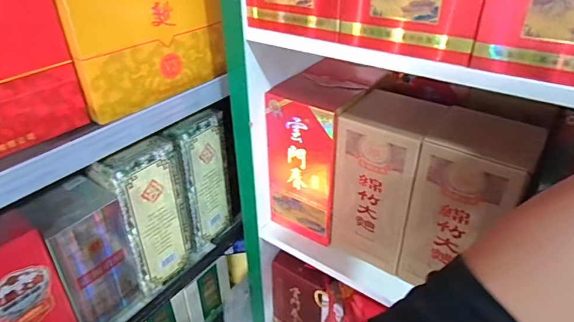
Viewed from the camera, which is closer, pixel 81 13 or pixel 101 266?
pixel 81 13

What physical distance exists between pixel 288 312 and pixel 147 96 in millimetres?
575

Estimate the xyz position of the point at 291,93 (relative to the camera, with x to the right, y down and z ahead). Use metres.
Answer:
(0.008, -0.111, 0.650)

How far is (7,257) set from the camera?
0.500m

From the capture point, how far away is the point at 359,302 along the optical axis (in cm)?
69.0

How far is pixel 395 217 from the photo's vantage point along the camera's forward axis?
625 millimetres

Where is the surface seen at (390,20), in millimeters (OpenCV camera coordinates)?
(114, -155, 440)

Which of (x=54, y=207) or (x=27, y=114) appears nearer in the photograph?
(x=27, y=114)

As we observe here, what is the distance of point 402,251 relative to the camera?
0.648m

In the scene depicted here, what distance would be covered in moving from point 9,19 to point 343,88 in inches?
18.33

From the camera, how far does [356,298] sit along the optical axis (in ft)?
2.284

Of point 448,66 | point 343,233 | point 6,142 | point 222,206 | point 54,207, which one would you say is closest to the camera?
point 448,66

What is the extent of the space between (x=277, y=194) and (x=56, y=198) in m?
0.366

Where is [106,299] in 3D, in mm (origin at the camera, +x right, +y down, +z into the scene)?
(-293, 226, 644)

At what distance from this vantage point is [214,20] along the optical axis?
638 millimetres

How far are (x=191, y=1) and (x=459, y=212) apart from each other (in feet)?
1.620

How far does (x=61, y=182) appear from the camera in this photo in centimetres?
62.4

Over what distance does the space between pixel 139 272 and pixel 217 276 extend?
0.358 meters

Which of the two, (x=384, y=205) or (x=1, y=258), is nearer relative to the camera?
(x=1, y=258)

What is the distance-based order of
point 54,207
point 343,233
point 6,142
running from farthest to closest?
point 343,233
point 54,207
point 6,142

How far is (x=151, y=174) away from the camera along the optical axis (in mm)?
636

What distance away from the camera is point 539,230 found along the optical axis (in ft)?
1.099

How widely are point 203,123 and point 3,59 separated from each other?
323mm
